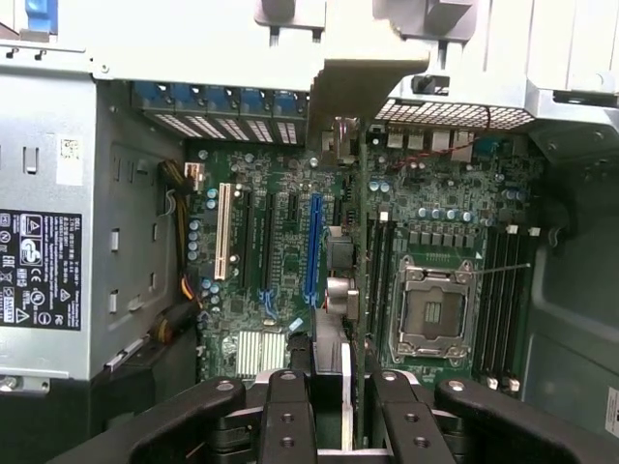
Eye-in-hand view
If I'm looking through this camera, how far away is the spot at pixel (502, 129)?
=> 307 mm
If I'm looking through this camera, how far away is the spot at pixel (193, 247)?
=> 343 mm
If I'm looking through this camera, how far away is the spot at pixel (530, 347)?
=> 353 mm
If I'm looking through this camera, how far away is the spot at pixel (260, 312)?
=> 354 mm
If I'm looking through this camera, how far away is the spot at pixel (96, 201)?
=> 207 mm
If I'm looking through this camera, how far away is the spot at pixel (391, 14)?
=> 351 mm
